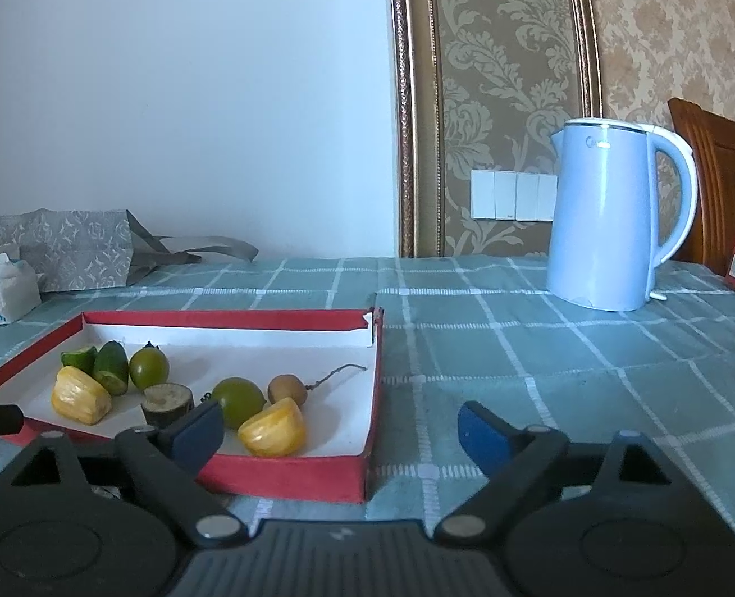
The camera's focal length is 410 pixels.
Relative to the camera, the point at (589, 194) sits at a depth of 450 mm.
Ranking the pale blue kettle at (606, 218) and the point at (541, 179) by depth, the farther comes out as the point at (541, 179).
The point at (689, 195) sits deeper in the scene than the point at (147, 574), by 347 mm.
The estimated depth of the point at (394, 367) from the camera is 347 mm.
